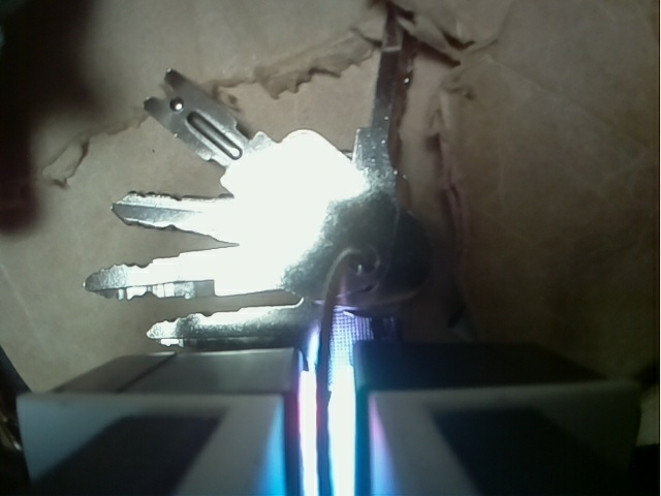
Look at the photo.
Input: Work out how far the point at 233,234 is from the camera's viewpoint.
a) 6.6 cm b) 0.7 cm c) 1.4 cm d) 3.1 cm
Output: a) 6.6 cm
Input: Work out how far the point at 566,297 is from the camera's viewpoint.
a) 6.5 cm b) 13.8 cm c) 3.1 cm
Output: a) 6.5 cm
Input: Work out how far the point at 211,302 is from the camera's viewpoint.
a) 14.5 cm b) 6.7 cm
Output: b) 6.7 cm
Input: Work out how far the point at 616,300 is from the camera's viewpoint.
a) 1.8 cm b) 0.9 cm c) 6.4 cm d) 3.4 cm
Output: c) 6.4 cm
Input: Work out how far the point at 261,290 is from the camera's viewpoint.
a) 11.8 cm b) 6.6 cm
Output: b) 6.6 cm
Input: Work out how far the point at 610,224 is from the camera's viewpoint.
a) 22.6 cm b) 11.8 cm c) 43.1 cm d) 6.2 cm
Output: d) 6.2 cm
